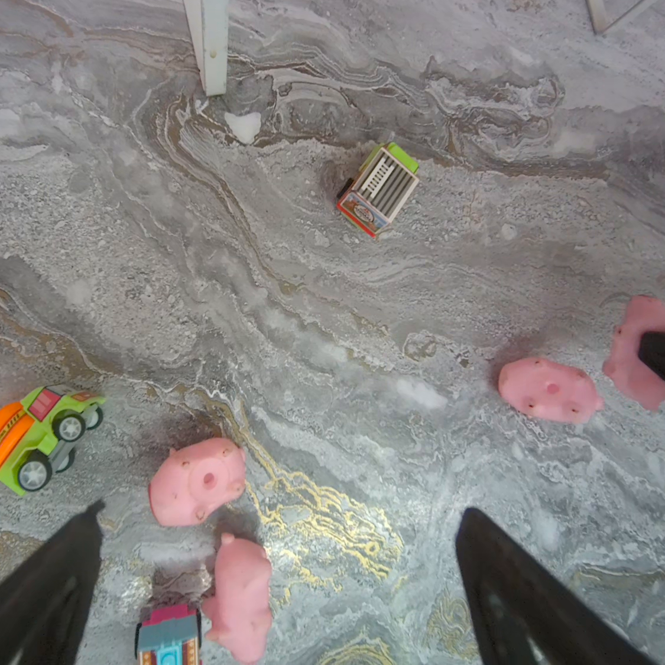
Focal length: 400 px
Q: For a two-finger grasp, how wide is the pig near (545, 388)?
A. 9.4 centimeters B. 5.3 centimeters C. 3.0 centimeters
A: C
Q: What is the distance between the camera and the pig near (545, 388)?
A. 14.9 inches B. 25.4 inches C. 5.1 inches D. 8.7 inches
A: D
